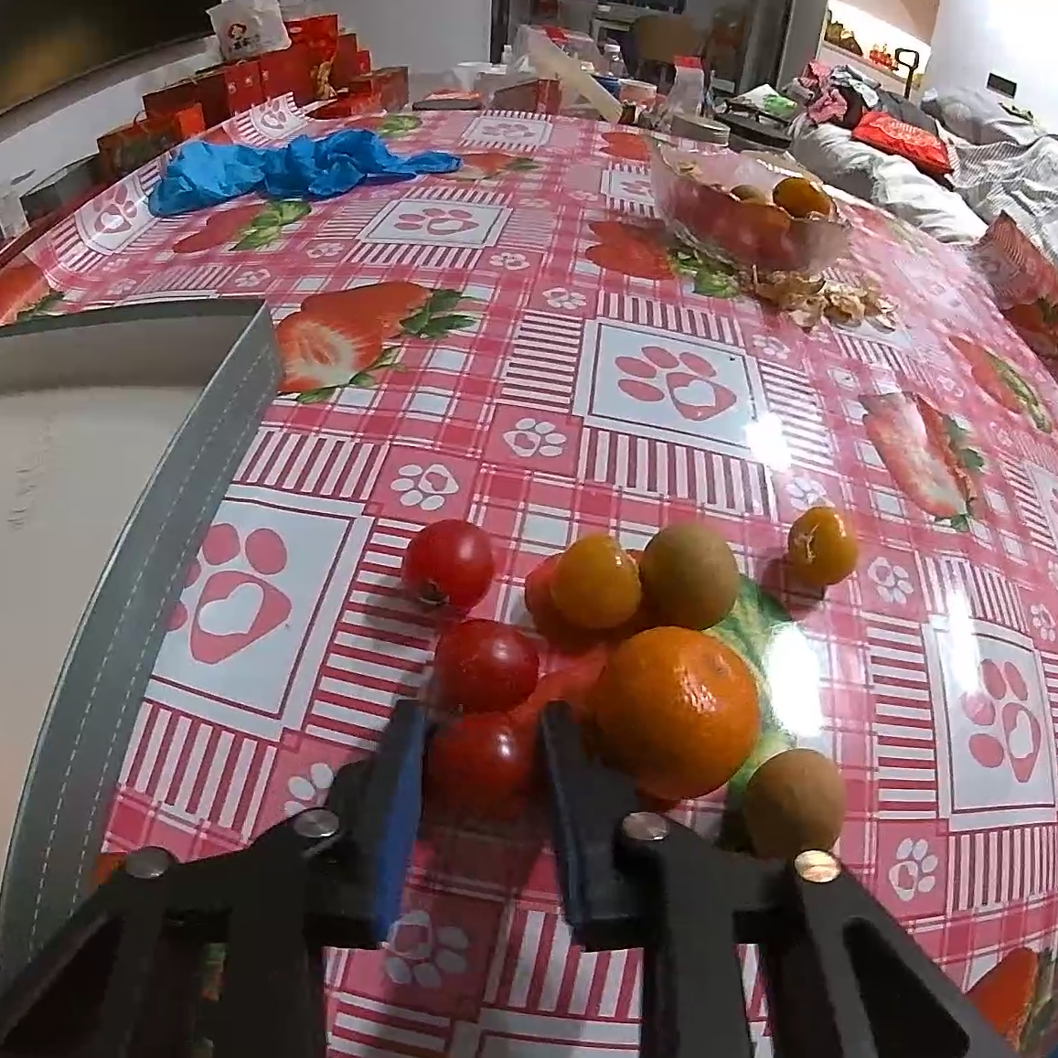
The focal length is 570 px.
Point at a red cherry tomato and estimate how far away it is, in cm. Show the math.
Location: (449, 561)
Edges: (406, 550), (492, 575)
Apparent size = sqrt((492 - 406)^2 + (575 - 550)^2) = 90 px
Actual size: about 2.2 cm
Depth = focal length * actual size / apparent size = 570 * 2.2 / 90 = 13.9 cm
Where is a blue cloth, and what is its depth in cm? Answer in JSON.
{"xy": [306, 168], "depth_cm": 30.6}
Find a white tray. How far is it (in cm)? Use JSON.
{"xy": [2, 564], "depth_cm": 14.6}
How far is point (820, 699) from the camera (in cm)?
13.3
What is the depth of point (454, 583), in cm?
13.3
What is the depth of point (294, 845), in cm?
7.2
